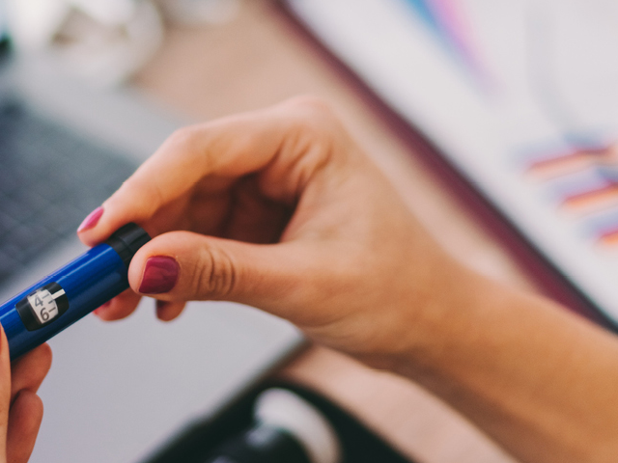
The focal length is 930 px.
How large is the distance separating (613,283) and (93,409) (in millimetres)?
366

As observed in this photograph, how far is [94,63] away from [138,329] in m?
0.33

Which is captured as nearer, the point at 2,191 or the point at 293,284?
the point at 293,284

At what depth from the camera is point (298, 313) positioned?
1.56 feet

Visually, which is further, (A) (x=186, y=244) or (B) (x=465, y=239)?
(B) (x=465, y=239)

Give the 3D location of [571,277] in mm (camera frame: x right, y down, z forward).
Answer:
(179, 33, 665)

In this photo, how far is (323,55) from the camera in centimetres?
83

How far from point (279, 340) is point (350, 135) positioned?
15 centimetres

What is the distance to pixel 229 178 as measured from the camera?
1.70 ft

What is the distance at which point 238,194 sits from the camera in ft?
1.79

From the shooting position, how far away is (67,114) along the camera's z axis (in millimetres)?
737

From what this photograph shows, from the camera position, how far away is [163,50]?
85 cm

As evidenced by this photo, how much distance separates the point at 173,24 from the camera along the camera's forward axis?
0.87 metres

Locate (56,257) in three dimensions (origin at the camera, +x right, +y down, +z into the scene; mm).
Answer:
(-177, 18, 635)

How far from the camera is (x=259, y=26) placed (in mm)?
881

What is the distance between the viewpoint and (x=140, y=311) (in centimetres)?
60

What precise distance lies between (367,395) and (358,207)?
151 millimetres

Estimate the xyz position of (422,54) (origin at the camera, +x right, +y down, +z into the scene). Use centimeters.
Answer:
(10, -15, 83)

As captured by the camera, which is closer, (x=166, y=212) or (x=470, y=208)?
(x=166, y=212)

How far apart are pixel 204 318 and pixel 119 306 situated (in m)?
0.13

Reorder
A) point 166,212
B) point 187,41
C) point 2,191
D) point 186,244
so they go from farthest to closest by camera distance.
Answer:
point 187,41, point 2,191, point 166,212, point 186,244

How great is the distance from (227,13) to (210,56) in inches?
2.6

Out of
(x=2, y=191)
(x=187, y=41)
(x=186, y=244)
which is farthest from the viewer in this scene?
(x=187, y=41)
